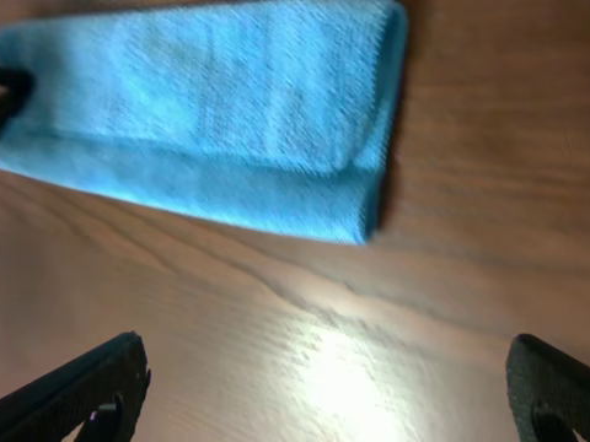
Query: how far do I still have to push forward to be even with the ribbed blue cloth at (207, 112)
Give it in millimetres.
Result: 143
Query: how much do we shift the wrist sideways to center the fingers on the ribbed blue cloth
Give it in millimetres. Use signs: + is right.
Result: -62
Query: Up or down relative to the camera picture to get the arm pointing at the ribbed blue cloth?
Result: up
